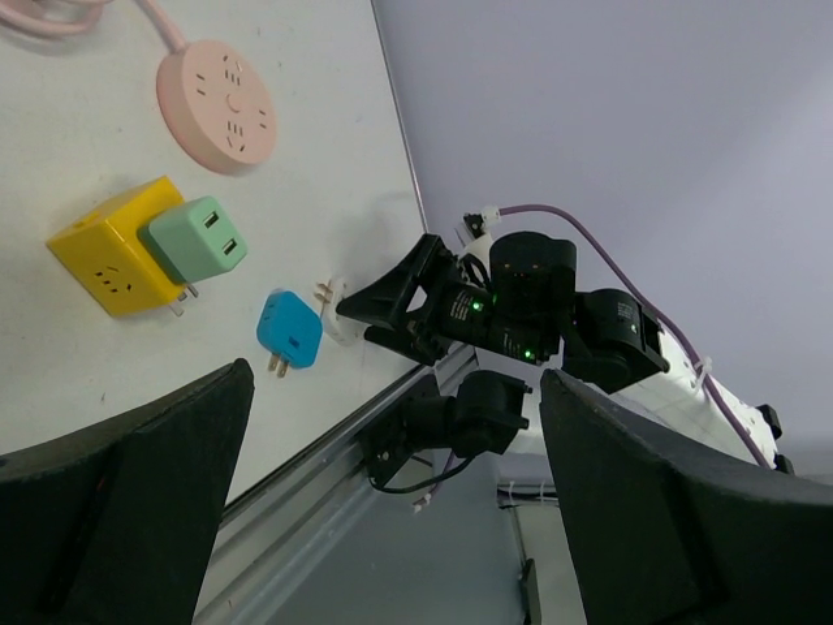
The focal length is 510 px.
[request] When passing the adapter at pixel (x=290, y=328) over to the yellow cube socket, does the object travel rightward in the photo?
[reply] No
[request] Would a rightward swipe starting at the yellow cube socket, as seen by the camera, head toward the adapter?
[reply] Yes
